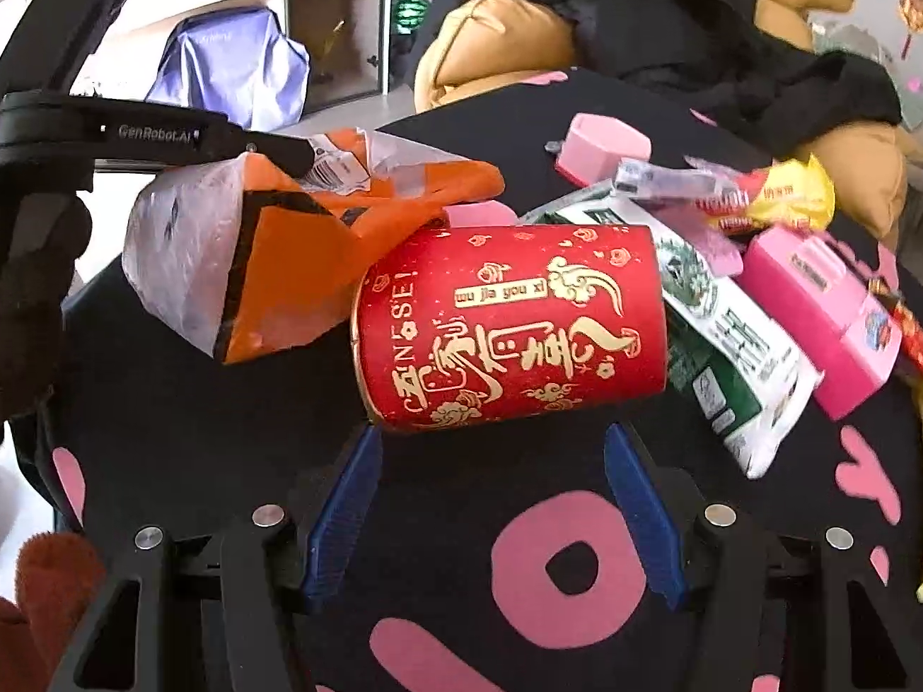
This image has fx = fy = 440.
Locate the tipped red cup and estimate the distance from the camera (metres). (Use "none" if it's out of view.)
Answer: x=513, y=326, 0.115 metres
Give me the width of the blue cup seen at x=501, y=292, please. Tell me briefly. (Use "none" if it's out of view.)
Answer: none
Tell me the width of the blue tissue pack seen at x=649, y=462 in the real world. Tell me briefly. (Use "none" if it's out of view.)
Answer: none
